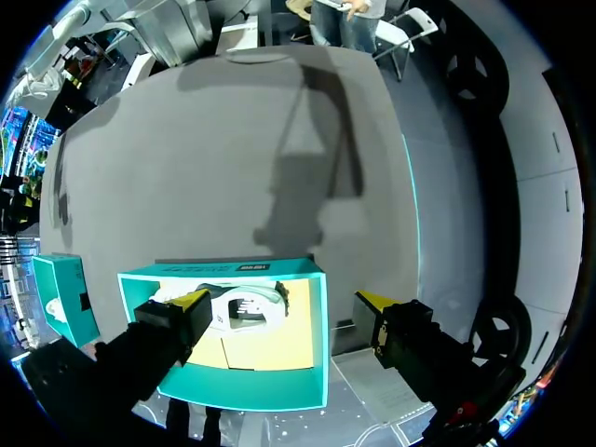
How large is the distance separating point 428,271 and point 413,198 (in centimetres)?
126.3

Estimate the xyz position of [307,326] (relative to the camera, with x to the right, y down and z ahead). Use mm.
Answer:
(36, 232, 399)

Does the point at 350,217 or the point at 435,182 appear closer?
the point at 350,217

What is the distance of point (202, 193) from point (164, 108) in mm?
307

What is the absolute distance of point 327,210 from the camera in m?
0.412

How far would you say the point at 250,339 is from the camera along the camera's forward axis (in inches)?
15.36

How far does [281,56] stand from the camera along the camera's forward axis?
16.54 inches

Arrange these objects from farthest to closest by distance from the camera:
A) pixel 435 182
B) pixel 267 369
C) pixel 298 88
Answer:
pixel 435 182, pixel 298 88, pixel 267 369

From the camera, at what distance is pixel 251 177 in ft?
1.336

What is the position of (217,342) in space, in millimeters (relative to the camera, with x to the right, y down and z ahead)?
(-178, 285, 385)

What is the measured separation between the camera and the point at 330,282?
1.335 feet

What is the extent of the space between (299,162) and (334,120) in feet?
0.472

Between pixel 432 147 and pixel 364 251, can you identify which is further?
pixel 432 147

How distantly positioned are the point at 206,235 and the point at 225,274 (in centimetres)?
14.5

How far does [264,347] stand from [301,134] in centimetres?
49.8

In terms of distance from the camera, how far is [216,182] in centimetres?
40.4

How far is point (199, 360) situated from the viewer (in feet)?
1.241

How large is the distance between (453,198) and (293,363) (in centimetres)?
179.2

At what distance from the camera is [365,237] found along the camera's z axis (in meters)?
0.414

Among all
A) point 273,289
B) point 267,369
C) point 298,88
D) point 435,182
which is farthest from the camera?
point 435,182

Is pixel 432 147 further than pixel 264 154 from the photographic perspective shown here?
Yes

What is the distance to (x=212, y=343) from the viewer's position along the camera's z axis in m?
0.384

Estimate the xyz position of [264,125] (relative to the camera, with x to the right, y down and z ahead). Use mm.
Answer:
(-62, -225, 412)
